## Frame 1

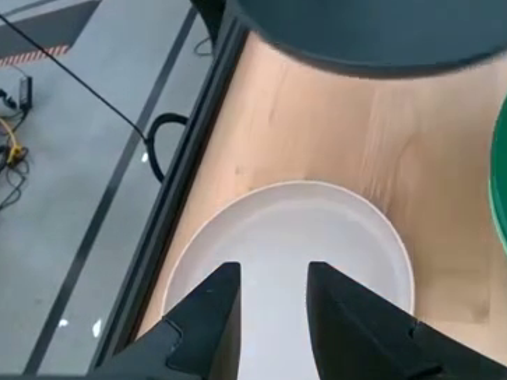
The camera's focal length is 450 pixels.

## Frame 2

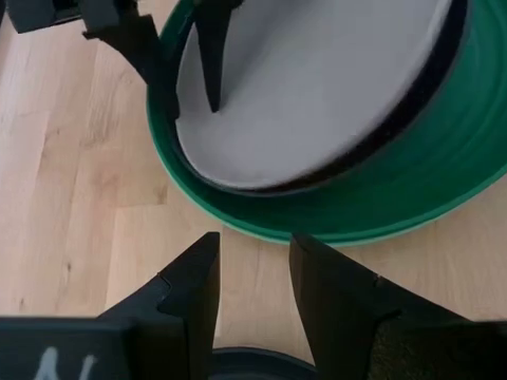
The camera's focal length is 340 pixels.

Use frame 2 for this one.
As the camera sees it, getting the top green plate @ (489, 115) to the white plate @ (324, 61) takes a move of 8.3 cm to the left, 3.9 cm up and 2.6 cm forward.
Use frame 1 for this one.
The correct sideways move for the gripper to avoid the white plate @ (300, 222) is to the left.
